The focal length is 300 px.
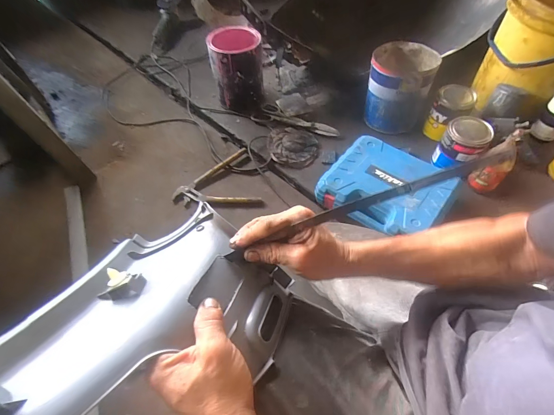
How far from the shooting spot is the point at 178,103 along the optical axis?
106.5cm

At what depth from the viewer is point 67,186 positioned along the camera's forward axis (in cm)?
86.8

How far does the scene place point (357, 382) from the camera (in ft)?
1.004

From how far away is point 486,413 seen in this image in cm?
22.1

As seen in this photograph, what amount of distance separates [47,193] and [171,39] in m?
0.835

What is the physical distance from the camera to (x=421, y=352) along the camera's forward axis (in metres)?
0.319

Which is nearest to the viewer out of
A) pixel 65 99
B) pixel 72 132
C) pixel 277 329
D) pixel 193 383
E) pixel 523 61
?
pixel 193 383

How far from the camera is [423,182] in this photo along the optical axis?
0.271 metres

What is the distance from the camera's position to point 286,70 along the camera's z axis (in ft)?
3.489

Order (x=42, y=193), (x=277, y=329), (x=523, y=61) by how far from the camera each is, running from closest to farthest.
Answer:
(x=277, y=329) → (x=523, y=61) → (x=42, y=193)

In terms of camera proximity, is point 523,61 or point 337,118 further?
point 337,118

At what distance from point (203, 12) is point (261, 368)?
4.148ft

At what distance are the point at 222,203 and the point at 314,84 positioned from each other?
1.744 ft

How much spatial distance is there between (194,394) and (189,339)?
44mm

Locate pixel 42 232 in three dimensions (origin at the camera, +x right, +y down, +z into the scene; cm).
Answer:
(-65.8, 7.0, 84.5)

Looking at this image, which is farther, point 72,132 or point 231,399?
point 72,132

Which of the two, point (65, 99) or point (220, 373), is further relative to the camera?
point (65, 99)

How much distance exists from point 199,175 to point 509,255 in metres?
0.739

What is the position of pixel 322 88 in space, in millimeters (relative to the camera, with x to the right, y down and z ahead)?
(156, -404, 1023)

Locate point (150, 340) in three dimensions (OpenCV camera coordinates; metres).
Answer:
(-0.106, 0.111, 0.251)

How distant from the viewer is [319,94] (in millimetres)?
1018

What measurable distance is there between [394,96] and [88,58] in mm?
1209

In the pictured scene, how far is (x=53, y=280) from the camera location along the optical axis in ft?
2.767
